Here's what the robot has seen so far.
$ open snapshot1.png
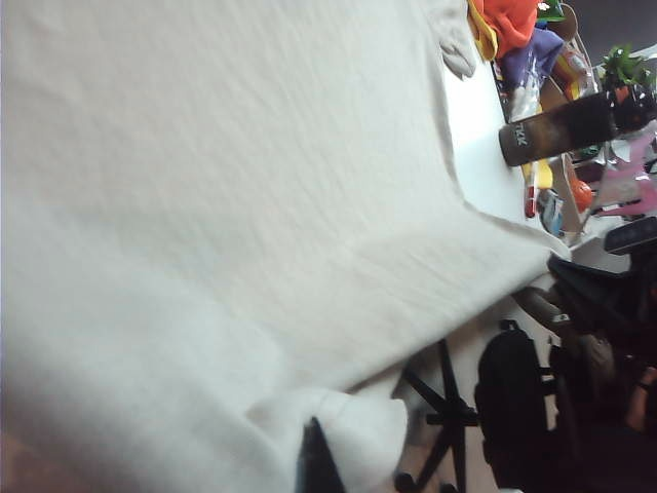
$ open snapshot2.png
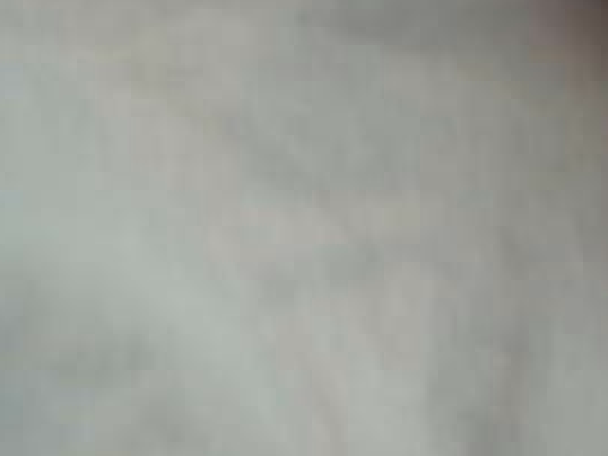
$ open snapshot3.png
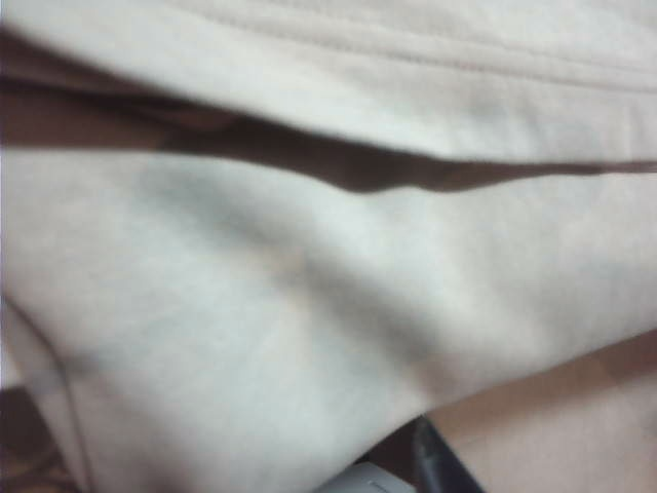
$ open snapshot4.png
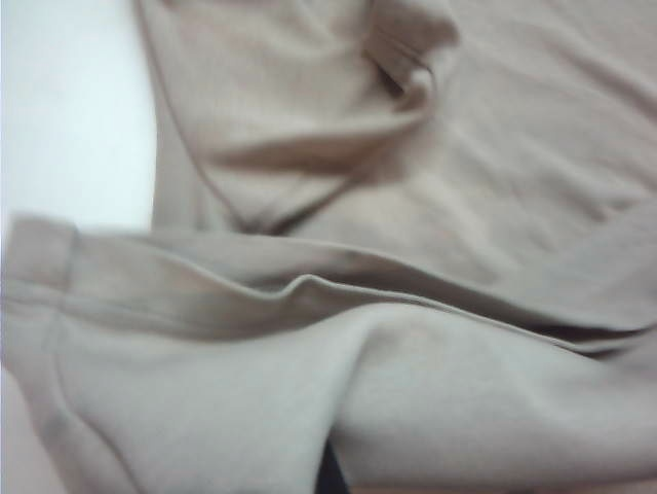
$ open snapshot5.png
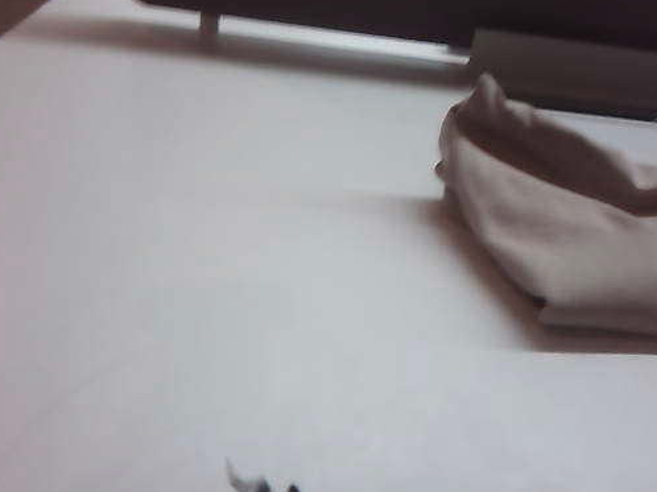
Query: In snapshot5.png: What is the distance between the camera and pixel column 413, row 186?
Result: Its depth is about 47.6 cm.
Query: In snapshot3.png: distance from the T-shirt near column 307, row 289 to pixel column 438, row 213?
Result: ~3.8 cm
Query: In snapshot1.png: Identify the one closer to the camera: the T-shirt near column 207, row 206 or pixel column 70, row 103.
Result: It's pixel column 70, row 103.
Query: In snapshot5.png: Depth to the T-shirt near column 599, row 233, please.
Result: Approximately 38.4 cm.
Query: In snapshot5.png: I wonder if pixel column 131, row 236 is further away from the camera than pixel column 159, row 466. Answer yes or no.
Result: yes
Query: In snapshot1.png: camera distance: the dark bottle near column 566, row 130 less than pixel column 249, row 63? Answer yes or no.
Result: no
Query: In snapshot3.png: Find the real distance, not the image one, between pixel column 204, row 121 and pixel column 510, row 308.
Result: About 8.5 cm.
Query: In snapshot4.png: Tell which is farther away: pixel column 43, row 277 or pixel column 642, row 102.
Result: Pixel column 642, row 102, I'd say.
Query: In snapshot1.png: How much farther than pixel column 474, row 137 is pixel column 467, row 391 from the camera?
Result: 129.7 cm more distance.
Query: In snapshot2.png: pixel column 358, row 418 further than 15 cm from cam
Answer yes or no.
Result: no
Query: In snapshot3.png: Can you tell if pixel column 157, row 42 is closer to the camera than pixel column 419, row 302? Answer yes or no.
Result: yes
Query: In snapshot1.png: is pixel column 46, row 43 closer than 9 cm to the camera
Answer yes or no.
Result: no
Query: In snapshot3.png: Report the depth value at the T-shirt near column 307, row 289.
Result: Maybe 9.1 cm.
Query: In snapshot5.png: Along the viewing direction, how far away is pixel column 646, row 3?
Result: Around 71.6 cm.
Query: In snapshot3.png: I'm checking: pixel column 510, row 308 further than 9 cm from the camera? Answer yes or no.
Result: yes
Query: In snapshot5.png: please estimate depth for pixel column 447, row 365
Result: Somewhere near 31.4 cm.
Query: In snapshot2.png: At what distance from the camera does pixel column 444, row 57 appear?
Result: Its depth is about 12.4 cm.
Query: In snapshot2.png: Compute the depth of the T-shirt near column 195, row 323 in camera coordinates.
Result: The depth is 10.8 cm.
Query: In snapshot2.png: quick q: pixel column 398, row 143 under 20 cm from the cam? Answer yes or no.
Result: yes
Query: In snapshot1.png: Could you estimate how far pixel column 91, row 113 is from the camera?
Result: That's 18.4 cm.
